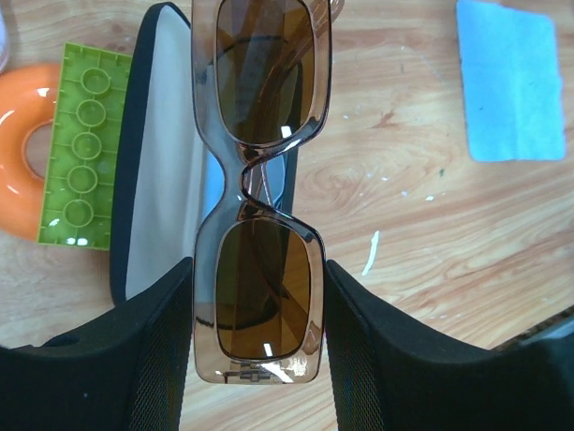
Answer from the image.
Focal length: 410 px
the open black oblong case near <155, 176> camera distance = 188mm
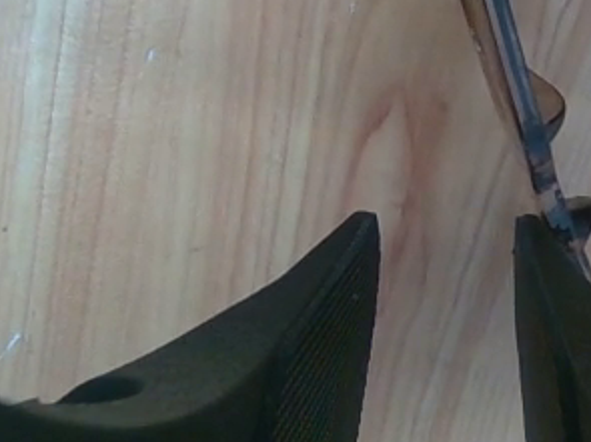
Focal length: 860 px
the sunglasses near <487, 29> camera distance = 155mm
